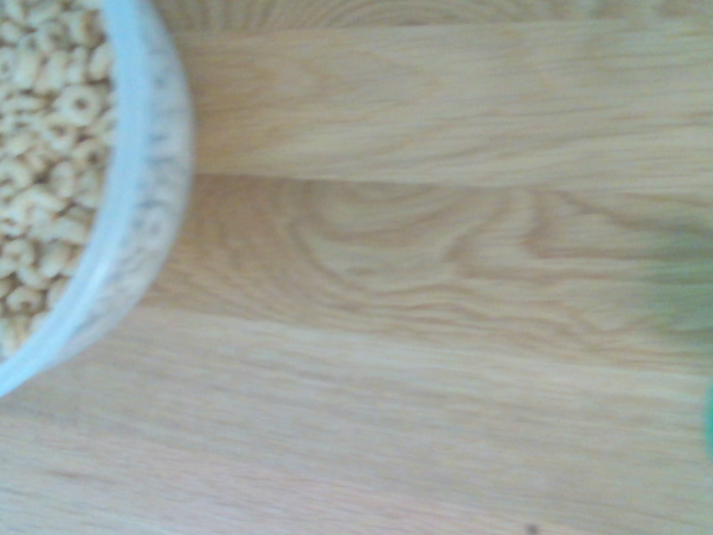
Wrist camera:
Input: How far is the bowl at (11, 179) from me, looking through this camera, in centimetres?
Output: 28.9 centimetres
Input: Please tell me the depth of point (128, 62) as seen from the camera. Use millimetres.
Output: 230 millimetres
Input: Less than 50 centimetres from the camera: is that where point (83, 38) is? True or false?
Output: True
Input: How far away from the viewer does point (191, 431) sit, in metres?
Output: 0.307 metres
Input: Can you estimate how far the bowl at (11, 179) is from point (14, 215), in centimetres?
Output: 1.4 centimetres
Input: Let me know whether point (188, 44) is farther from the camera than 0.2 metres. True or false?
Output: True
